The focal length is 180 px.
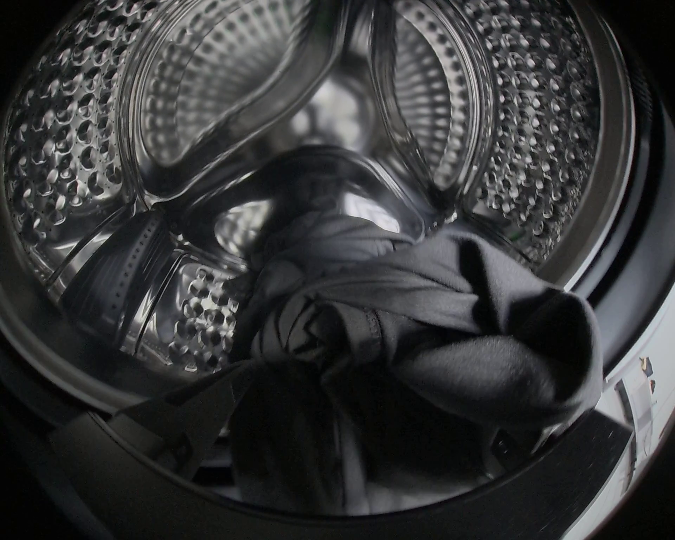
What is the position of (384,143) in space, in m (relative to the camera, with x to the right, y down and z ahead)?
(0.054, -0.143, 0.177)

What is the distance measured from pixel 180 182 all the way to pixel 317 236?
0.18 meters

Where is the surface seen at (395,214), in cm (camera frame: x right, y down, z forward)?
(9.1, -8.6, 27.0)

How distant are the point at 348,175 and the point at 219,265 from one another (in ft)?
0.72

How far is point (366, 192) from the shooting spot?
8.96 inches

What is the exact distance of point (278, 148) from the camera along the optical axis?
0.524 ft

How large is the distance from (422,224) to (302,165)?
0.22 metres

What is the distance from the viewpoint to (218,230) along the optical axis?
223 mm

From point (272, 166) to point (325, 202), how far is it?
81 millimetres

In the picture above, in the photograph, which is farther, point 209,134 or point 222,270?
point 222,270

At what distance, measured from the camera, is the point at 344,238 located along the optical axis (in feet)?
0.55

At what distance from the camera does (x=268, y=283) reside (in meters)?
0.17

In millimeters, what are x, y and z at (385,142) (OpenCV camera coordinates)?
(55, -145, 177)

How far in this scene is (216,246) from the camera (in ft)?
0.78

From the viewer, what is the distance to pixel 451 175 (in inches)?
10.15

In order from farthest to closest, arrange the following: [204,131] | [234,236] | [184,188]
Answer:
[234,236] > [184,188] > [204,131]

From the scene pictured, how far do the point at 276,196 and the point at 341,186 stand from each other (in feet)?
0.27

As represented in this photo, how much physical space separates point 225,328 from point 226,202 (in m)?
0.15

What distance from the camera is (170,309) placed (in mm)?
149

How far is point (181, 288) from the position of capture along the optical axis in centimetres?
17.3

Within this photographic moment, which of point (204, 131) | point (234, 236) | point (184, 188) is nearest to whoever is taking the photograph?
point (204, 131)

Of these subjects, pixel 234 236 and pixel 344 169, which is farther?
pixel 234 236

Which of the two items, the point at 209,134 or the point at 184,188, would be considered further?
the point at 184,188
